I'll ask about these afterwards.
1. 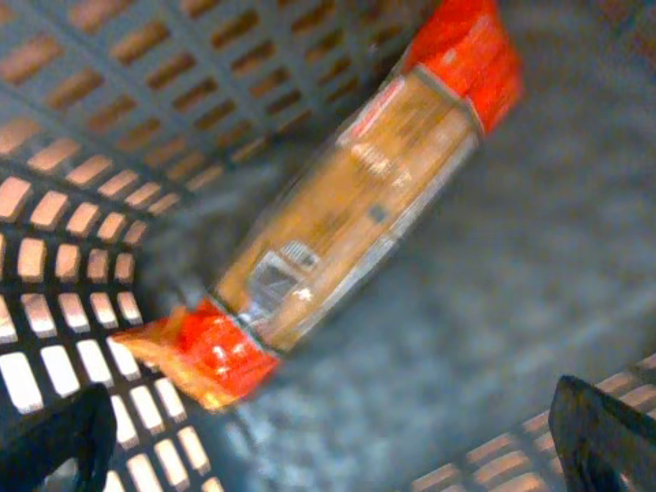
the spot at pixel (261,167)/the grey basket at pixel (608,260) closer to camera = the grey basket at pixel (608,260)
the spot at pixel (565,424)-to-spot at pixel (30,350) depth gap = 13.7cm
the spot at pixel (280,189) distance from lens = 31.0cm
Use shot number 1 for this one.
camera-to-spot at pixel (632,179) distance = 26.4cm
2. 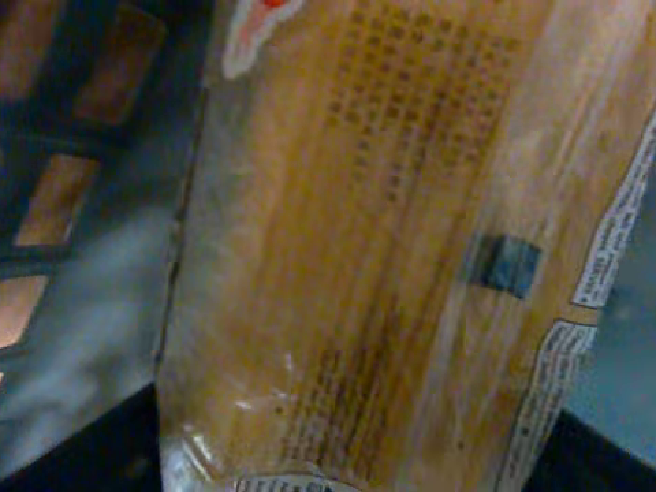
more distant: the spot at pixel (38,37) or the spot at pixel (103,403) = the spot at pixel (103,403)
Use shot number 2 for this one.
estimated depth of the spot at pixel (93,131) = 10.7cm
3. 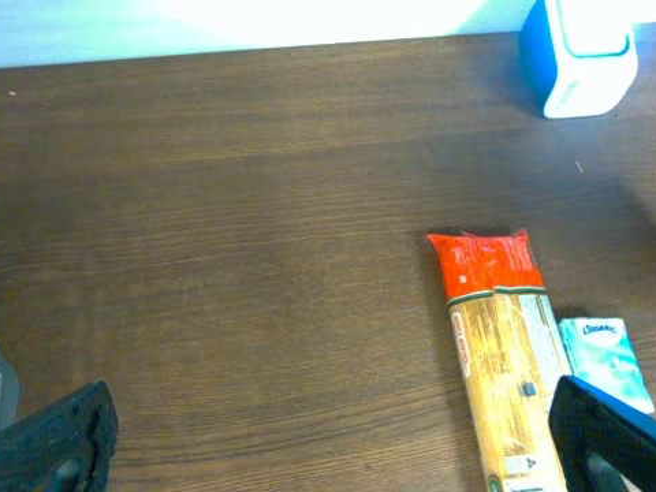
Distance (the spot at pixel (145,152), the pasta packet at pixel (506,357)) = 37.7cm
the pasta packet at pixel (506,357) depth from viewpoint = 33.4cm
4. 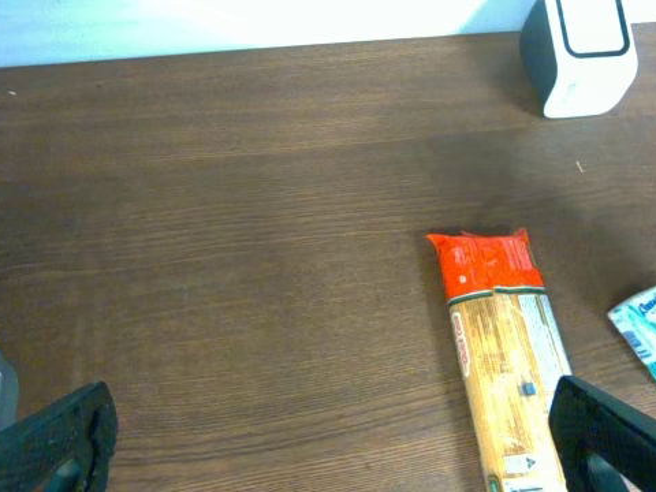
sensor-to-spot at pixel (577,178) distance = 45.2cm
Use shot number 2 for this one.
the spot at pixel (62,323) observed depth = 13.2cm
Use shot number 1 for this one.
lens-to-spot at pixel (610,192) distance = 26.6cm
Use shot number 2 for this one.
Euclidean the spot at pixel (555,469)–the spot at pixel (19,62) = 11.8cm
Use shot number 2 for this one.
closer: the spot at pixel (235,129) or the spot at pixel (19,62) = the spot at pixel (235,129)
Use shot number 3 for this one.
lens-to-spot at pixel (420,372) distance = 36.0cm
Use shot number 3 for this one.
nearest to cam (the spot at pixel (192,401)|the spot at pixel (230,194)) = the spot at pixel (192,401)
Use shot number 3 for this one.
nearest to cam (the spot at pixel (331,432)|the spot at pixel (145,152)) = the spot at pixel (331,432)
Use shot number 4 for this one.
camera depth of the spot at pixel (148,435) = 33.1cm
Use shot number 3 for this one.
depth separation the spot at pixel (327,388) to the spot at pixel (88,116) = 10.3cm
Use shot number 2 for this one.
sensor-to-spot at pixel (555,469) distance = 6.7cm
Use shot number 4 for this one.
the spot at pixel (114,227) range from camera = 40.3cm
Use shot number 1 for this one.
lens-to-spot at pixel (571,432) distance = 8.4cm
